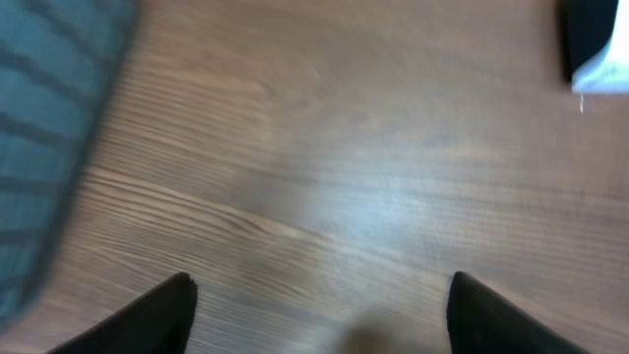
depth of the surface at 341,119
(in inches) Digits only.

12.2

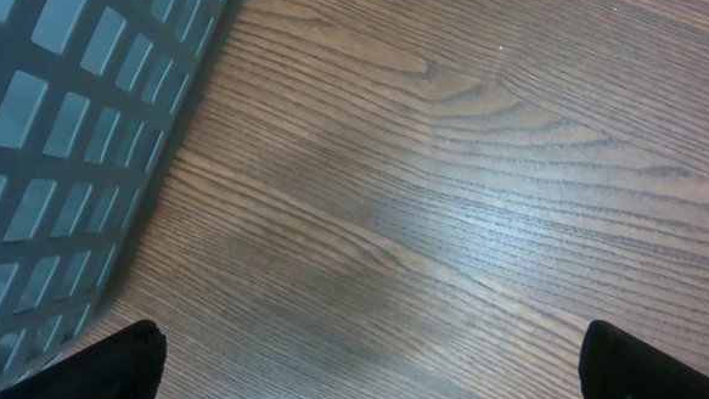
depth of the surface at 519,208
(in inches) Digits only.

10.2

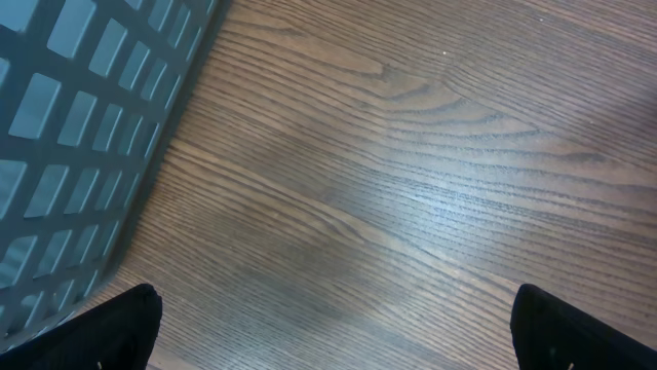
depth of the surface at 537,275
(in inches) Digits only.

10.1

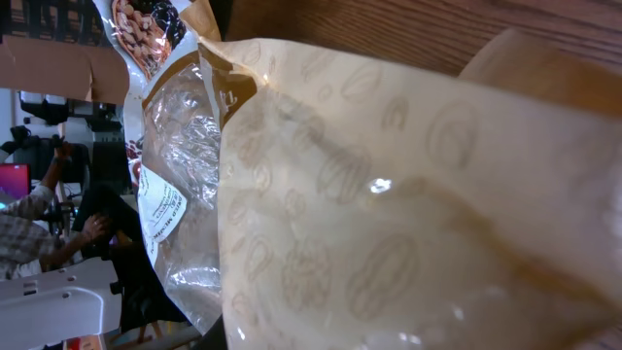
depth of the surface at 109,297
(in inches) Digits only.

12.2

